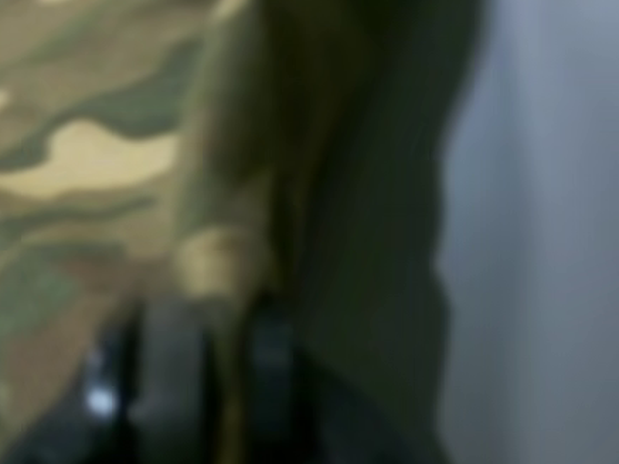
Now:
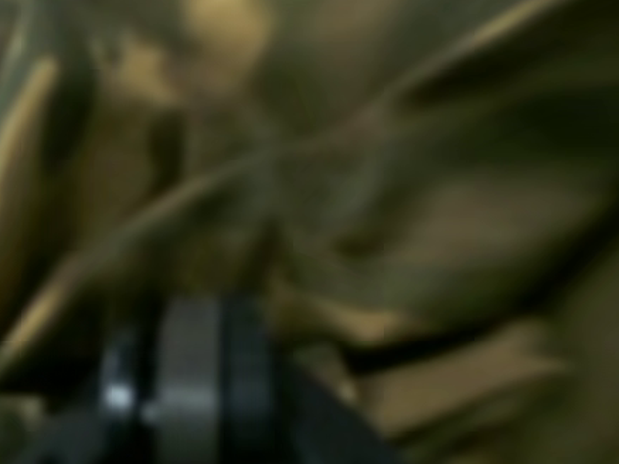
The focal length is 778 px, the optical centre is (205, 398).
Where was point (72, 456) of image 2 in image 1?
on the gripper
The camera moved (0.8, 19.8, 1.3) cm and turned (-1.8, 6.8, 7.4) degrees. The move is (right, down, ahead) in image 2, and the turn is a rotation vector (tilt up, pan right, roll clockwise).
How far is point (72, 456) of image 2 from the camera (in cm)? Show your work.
In image 1: it moves with the camera, so can't triangulate
Depth by eye ≈ 8.8 cm
